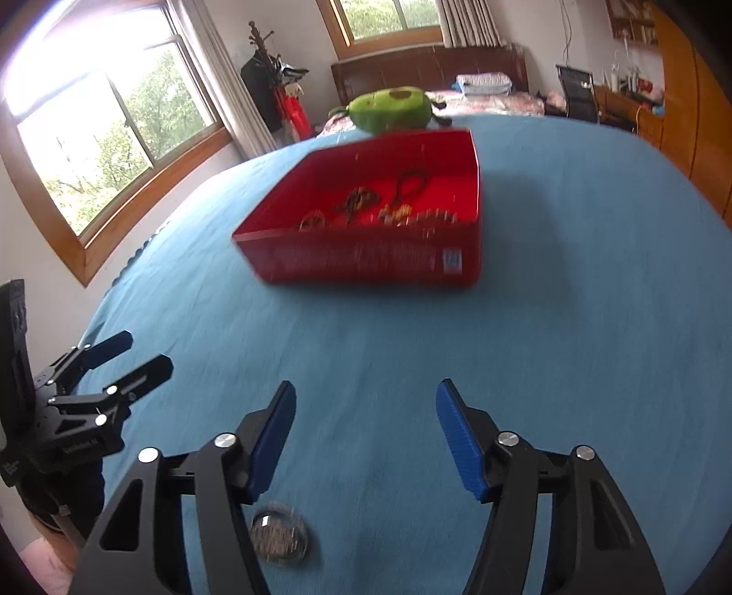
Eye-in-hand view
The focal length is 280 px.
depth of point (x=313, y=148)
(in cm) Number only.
61.3
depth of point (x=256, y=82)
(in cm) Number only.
154.4
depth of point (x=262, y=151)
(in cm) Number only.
177.5
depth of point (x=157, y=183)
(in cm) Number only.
116.8
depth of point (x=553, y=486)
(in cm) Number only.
5.7
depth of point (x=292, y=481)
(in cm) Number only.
16.8
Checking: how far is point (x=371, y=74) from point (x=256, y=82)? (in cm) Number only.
105.3
